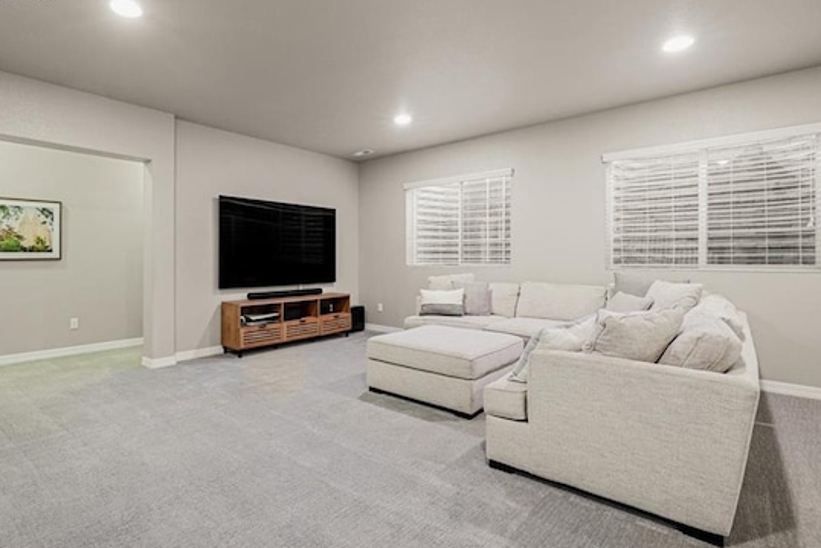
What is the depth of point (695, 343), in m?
1.818
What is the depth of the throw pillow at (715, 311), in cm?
239.4
